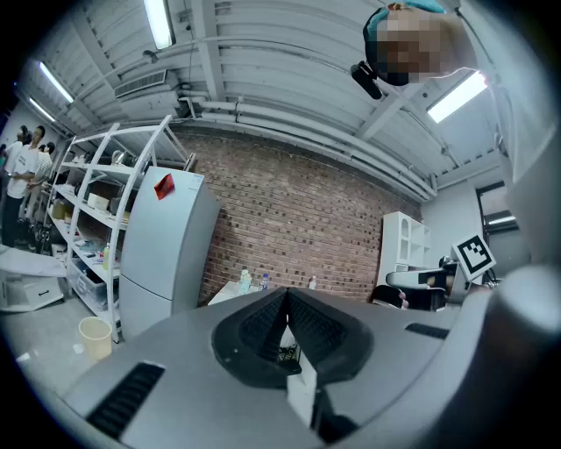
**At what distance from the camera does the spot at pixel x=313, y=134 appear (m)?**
roughly 1.383 meters

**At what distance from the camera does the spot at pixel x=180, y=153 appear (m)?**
roughly 1.093 meters

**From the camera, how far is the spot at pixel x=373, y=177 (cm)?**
roughly 181.7 centimeters

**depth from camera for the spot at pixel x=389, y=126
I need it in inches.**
roughly 47.7 inches

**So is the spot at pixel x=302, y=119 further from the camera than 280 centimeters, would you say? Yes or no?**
no

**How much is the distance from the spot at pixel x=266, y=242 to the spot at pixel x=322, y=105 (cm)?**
roughly 183.2 centimeters

